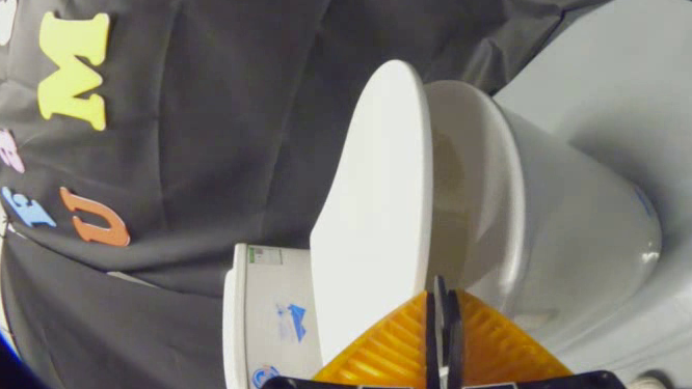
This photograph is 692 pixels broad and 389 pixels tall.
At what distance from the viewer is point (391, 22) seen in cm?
82.5

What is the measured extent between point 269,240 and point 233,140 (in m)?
0.527

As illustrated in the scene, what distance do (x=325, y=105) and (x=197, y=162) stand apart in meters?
0.492

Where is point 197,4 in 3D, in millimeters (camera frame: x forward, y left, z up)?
(702, 456, 550)

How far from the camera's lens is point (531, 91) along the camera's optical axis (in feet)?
2.591

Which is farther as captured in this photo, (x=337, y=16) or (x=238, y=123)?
(x=238, y=123)

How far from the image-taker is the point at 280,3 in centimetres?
74.9

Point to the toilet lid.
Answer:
[374,217]

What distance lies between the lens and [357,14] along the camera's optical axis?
2.626 feet

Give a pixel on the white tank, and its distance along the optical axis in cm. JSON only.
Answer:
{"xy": [270, 326], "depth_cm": 51.6}

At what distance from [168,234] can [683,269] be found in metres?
1.576

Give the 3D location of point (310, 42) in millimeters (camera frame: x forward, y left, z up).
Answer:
(843, 125, 475)

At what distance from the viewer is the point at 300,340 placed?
50.8cm

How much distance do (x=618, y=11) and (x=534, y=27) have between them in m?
0.266

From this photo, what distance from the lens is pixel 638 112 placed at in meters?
0.435

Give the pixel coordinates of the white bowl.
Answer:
(587, 227)

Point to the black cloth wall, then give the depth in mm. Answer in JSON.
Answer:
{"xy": [265, 72], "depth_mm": 885}

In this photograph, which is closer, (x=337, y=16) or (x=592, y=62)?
(x=592, y=62)

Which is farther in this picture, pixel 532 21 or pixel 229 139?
pixel 229 139

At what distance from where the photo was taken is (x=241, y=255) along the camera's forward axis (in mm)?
623

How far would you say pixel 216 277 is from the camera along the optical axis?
1.462 meters
